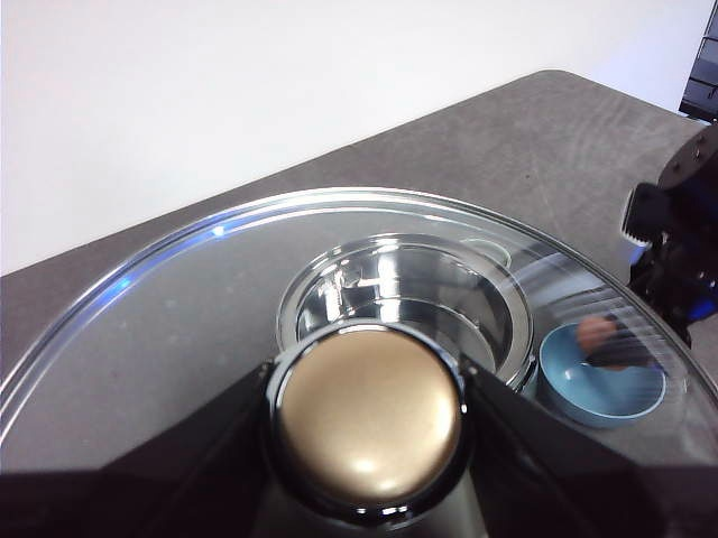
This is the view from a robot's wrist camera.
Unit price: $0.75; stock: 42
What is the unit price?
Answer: The unit price is $0.75.
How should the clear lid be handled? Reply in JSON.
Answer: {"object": "clear lid", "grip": "by the knob", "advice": "keep it level and set it down gently"}
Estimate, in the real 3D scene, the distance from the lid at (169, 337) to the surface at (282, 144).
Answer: 78 centimetres.
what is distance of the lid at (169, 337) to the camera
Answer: 20 centimetres.
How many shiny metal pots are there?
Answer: There is one shiny metal pot.
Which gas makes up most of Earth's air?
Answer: Nitrogen makes up most of Earth's air.
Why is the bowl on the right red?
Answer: It's blue, not red.
